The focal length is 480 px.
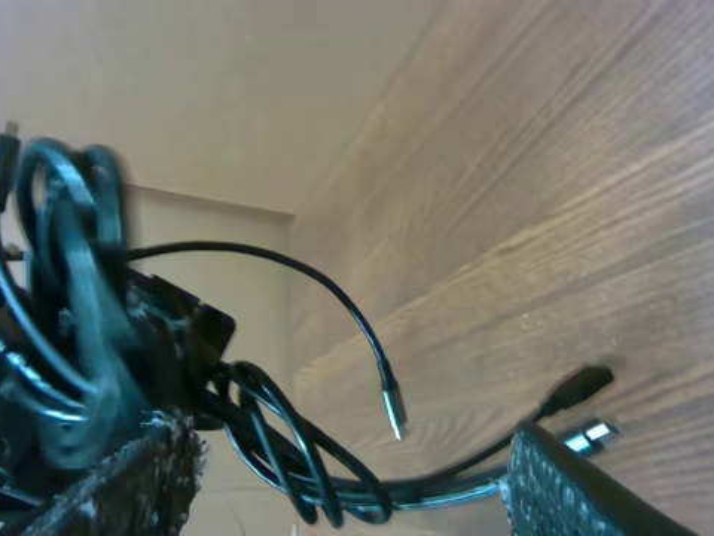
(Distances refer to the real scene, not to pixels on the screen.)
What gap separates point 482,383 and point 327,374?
42.4 cm

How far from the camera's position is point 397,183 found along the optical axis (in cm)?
73.5

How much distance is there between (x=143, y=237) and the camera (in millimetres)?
1058

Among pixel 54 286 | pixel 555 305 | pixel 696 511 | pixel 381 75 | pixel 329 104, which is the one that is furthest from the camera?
pixel 329 104

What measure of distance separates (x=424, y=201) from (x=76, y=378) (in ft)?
1.807

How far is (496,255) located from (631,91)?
0.200m

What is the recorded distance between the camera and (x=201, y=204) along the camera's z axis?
1.138 meters

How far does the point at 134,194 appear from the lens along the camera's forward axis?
108.1cm

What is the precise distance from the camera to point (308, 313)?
40.11 inches

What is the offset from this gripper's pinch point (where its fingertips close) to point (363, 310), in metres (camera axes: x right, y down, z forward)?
(0.011, 0.035, 0.700)

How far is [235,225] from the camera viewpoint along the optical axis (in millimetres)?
1156

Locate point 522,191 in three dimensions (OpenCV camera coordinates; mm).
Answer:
(171, -79, 496)

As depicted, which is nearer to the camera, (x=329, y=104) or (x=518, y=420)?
(x=518, y=420)

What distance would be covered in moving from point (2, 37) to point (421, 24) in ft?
1.974

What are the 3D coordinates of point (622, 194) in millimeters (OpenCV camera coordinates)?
(219, -61, 394)

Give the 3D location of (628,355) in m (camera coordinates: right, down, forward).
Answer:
(0.213, 0.068, 0.375)

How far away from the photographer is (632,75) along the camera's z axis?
39.5 centimetres

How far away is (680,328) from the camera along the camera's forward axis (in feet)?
1.123

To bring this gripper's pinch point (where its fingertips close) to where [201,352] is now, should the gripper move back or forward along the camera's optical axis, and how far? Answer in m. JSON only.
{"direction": "forward", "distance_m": 0.086}

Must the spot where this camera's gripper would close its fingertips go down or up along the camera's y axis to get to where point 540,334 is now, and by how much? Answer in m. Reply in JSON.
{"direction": "down", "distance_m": 0.028}

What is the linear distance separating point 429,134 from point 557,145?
0.784 feet

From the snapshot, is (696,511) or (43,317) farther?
(696,511)

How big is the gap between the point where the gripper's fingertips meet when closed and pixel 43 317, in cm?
11.7

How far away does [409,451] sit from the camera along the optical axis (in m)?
0.632

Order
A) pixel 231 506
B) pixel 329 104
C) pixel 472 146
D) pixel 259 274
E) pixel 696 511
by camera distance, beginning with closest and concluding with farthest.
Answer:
pixel 696 511, pixel 472 146, pixel 329 104, pixel 231 506, pixel 259 274

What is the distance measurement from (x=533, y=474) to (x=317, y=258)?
3.052ft

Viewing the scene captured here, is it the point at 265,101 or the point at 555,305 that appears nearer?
the point at 555,305
